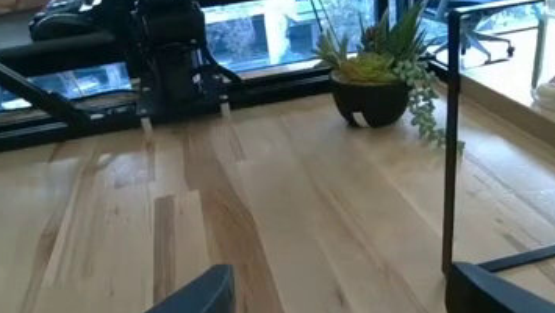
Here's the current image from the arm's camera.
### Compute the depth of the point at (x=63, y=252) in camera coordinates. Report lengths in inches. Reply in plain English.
About 17.3 inches from the camera.

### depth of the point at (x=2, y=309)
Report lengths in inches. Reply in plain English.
That's 14.9 inches.

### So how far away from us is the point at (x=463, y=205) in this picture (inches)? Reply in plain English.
It's roughly 16.9 inches from the lens.

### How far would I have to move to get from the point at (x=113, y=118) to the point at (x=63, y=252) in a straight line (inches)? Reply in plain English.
roughly 11.6 inches

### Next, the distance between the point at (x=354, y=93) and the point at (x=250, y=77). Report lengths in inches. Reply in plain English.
8.8 inches or so.

